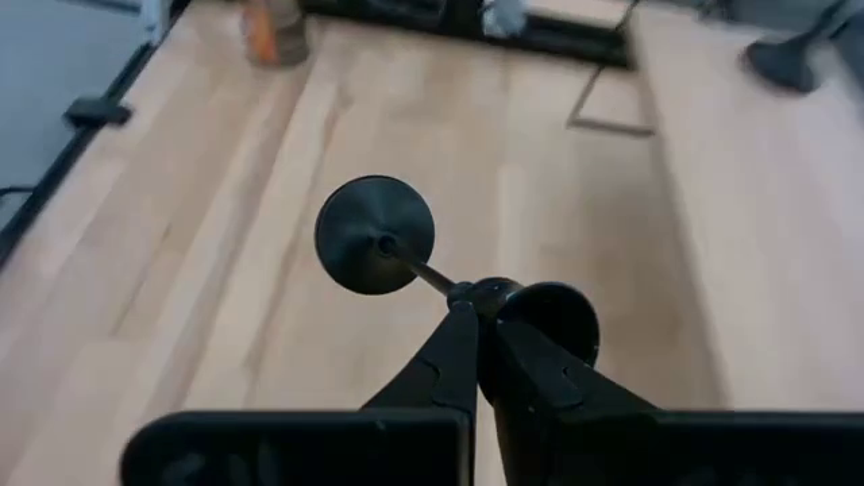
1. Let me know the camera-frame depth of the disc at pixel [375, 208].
That's 18.1 centimeters.
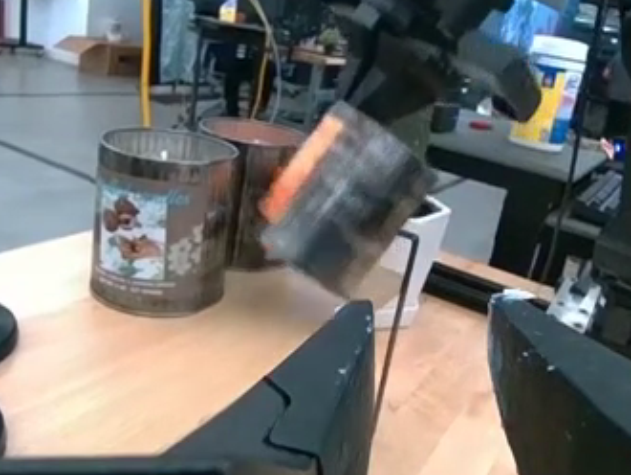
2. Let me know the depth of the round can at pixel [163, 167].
That's 31.4 centimeters.
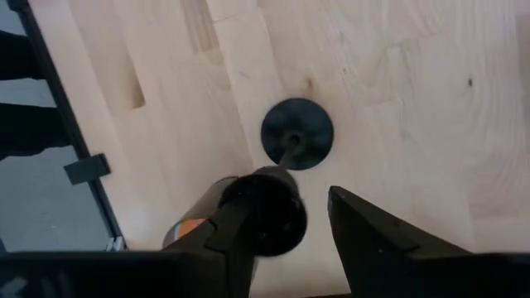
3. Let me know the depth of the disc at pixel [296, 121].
That's 24.4 centimeters.
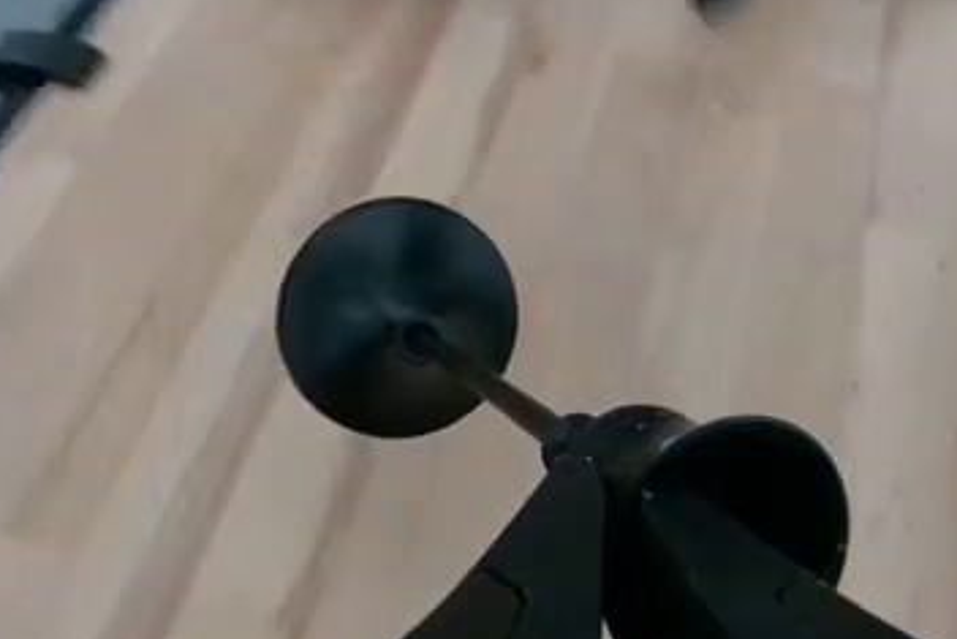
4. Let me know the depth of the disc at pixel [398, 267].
That's 17.7 centimeters.
